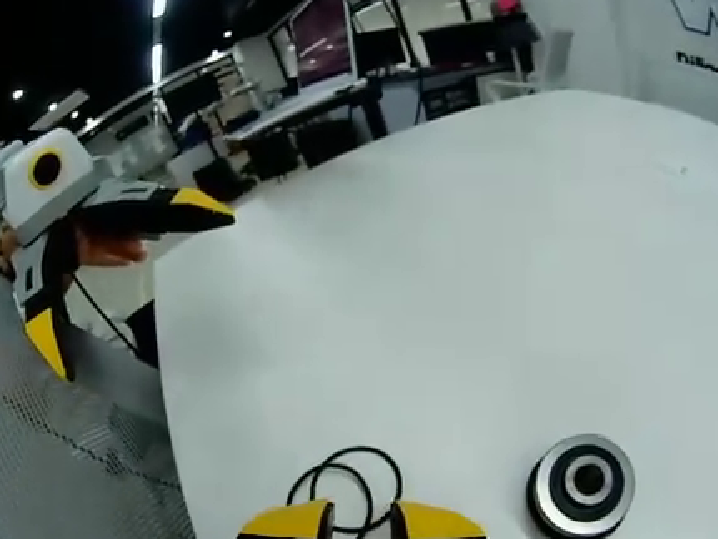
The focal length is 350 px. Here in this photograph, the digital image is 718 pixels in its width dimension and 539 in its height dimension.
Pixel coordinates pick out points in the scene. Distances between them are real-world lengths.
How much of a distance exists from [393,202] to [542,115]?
43.7cm

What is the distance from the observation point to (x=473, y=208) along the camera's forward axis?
0.311 m

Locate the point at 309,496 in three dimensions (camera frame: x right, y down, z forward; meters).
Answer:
(-0.024, 0.103, 0.136)

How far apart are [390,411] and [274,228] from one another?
29.1 cm

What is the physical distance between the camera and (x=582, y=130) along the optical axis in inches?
18.06

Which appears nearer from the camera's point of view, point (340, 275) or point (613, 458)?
point (613, 458)

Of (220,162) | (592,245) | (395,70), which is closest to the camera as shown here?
(592,245)

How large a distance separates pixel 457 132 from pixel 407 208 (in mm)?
290

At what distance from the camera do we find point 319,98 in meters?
0.598

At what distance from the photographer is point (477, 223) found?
0.288 metres

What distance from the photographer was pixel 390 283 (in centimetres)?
25.1

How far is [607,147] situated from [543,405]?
17.03 inches

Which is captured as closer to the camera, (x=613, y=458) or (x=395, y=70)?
(x=613, y=458)

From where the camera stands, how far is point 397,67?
243.9 centimetres

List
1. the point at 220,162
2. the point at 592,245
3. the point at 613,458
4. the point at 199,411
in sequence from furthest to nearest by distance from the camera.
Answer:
the point at 220,162
the point at 592,245
the point at 199,411
the point at 613,458

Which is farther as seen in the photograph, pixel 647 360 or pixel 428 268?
pixel 428 268

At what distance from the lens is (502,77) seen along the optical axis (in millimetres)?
1947

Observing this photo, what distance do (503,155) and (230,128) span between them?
649 mm

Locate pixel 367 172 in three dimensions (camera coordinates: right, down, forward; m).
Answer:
(0.011, -0.135, 0.474)

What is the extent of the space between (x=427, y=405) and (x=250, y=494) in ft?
0.331

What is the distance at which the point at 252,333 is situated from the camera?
0.825 feet

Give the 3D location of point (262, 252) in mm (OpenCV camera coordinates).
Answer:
(-101, -20, 362)

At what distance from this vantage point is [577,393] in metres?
0.139
